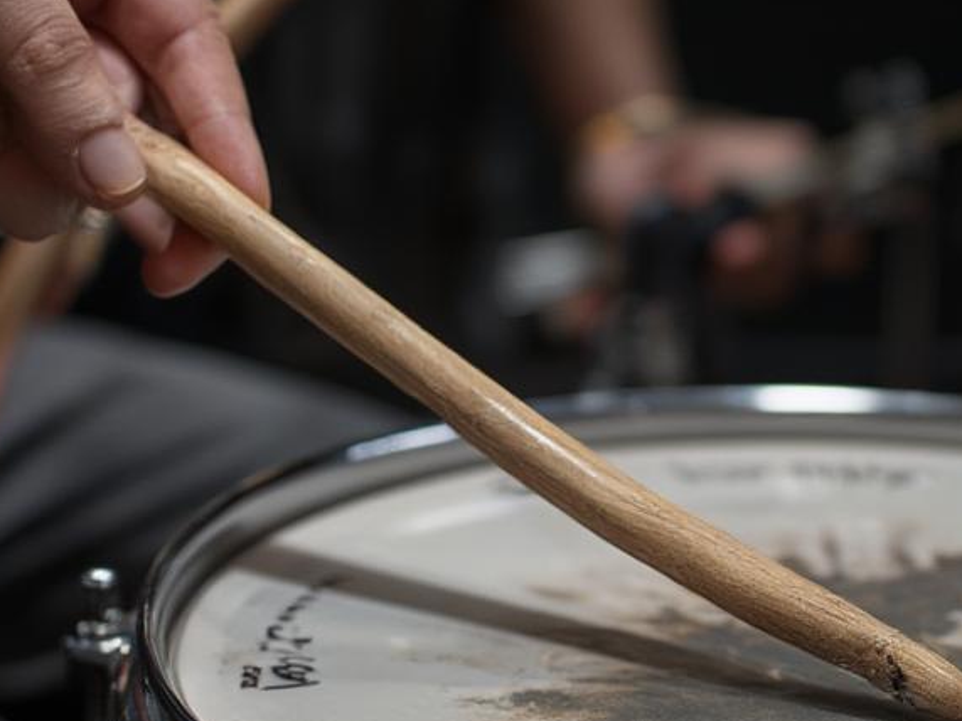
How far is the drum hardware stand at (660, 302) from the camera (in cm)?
145.7
